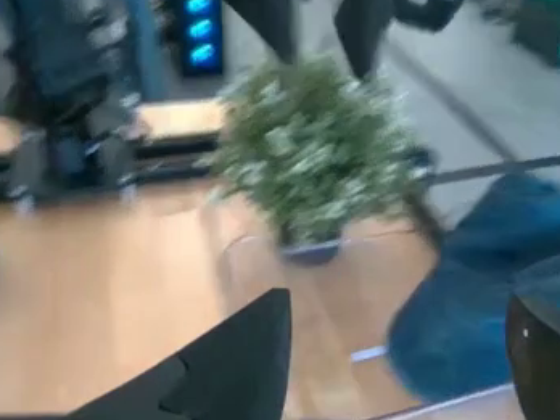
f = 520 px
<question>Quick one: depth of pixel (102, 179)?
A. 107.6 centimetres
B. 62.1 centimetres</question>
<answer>B</answer>
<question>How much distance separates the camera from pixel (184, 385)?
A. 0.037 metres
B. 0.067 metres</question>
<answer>B</answer>
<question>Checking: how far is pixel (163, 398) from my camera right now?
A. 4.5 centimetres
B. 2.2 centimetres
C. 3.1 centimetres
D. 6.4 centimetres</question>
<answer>D</answer>
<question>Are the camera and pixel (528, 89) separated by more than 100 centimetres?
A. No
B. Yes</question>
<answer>B</answer>
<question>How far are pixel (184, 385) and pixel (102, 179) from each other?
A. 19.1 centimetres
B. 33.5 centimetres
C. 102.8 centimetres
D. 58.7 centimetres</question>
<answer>D</answer>
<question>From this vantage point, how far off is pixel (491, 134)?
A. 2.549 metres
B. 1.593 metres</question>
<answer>A</answer>
